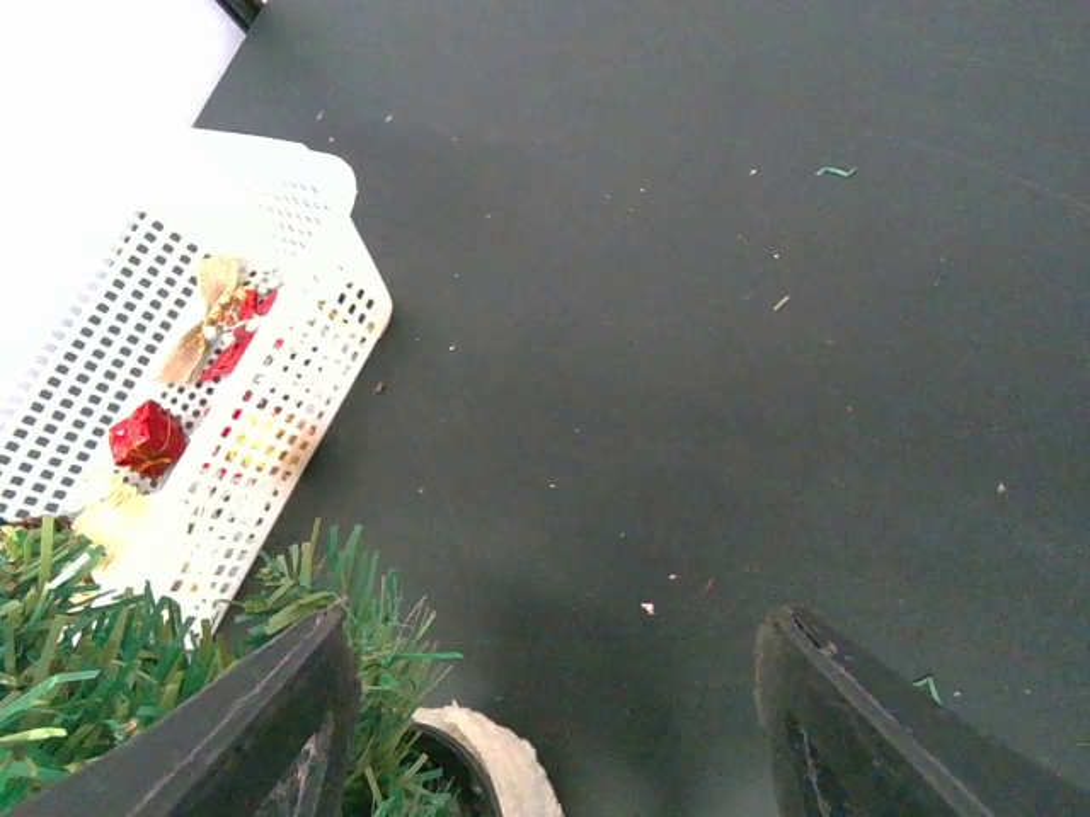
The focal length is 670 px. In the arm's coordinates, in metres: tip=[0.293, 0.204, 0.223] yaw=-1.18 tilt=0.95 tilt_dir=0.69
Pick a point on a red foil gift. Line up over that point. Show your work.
Red foil gift: at (149, 438)
Going straight down, the gripper lands at: (752, 696)
Gap right in the picture ≈ -0.363 m
Gap up in the picture ≈ 0.159 m
Picture right, in the arm's axes = (cos(yaw), sin(yaw)) = (cos(-1.18), sin(-1.18)) = (0.381, -0.925)
Picture up, in the arm's axes = (-sin(yaw), cos(yaw)) = (0.925, 0.381)
Move = gap right × picture right + gap up × picture up = -0.363 × (0.381, -0.925) + 0.159 × (0.925, 0.381) = (0.009, 0.396) m
Goal = tip + move = (0.293, 0.204) + (0.009, 0.396) = (0.302, 0.600) m
Length of the move = √(0.009² + 0.396²) = 0.396 m
Lined up before the move (within 0.02 m)? 0.396 ≥ 0.02, so no
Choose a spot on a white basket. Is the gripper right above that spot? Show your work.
White basket: at (266, 203)
Going straight down, the gripper lands at: (752, 696)
Gap right in the picture ≈ -0.267 m
Gap up in the picture ≈ 0.304 m
Picture right, in the arm's axes = (cos(yaw), sin(yaw)) = (cos(-1.18), sin(-1.18)) = (0.381, -0.925)
Picture up, in the arm's axes = (-sin(yaw), cos(yaw)) = (0.925, 0.381)
Move = gap right × picture right + gap up × picture up = -0.267 × (0.381, -0.925) + 0.304 × (0.925, 0.381) = (0.179, 0.363) m
Goal = tip + move = (0.293, 0.204) + (0.179, 0.363) = (0.472, 0.567) m
Length of the move = √(0.179² + 0.363²) = 0.405 m
Lined up (within 0.02 m)? 0.405 ≥ 0.02, so no
